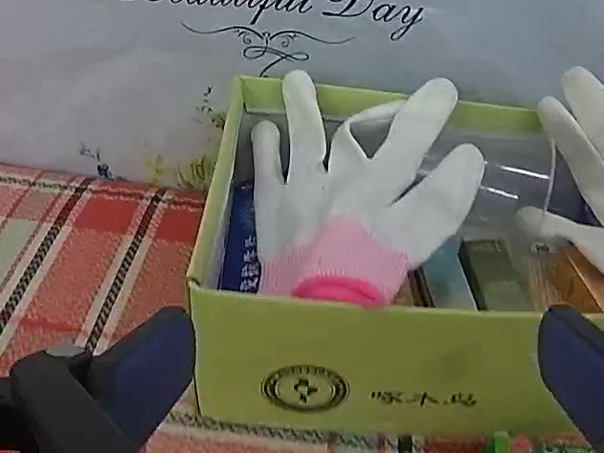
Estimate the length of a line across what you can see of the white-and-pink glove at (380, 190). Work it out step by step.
Real span ≈ 11.0 cm
Edges: (255, 184), (474, 196)
Span in the image = √((474 - 255)² + (196 - 184)²) = 219 px
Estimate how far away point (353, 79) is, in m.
0.416
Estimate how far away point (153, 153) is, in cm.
44.3
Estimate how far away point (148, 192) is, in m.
0.438
